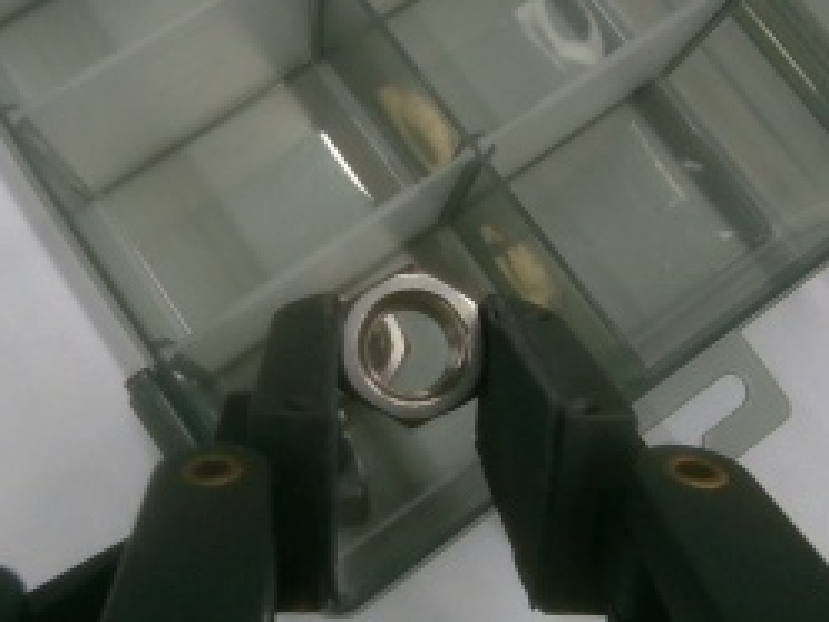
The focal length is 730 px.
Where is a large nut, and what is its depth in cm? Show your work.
Position in the image: (416, 295)
Opposite edges: (412, 275), (412, 423)
Apparent span = 423 - 275 = 148 px
Actual span: about 1.9 cm
Distance from the camera = focal length * actual span / apparent span = 730 * 1.9 / 148 = 9.4 cm
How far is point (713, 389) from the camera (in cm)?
12.2
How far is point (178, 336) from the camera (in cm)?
15.7
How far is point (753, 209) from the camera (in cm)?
16.5
